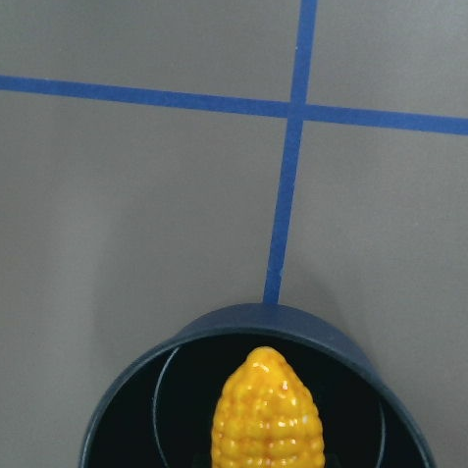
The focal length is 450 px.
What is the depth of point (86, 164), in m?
0.284
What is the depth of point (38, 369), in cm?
29.5
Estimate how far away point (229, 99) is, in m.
0.270
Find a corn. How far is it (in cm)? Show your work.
Pixel: (267, 423)
Opposite edges: (216, 407), (316, 407)
Size in the image = 316 - 216 = 100 px
True size ≈ 3.5 cm
Distance from the camera = focal length × true size / size in the image = 450 × 3.5 / 100 = 15.8 cm
